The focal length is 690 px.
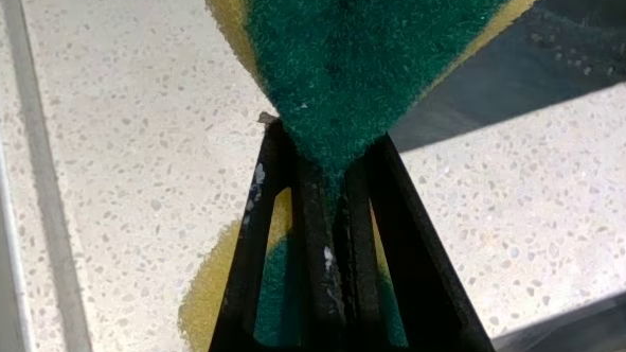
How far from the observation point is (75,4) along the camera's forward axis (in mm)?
398

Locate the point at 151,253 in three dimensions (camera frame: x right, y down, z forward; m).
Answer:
(-0.078, 0.037, 0.327)

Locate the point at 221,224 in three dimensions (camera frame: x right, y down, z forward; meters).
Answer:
(-0.045, 0.023, 0.334)

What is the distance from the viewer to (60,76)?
14.66 inches

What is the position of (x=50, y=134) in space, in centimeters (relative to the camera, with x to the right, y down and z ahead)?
(-13.9, -2.2, 35.4)

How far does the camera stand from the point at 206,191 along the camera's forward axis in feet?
1.126

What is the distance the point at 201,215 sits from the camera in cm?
33.7

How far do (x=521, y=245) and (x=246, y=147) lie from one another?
0.140 metres

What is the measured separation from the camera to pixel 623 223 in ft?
1.084

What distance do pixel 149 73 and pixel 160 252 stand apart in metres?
0.106

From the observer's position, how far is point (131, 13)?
0.395m

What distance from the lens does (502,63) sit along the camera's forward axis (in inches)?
25.68

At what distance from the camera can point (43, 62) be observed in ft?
1.239

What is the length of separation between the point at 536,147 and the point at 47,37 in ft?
0.895

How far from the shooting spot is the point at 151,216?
1.102 ft
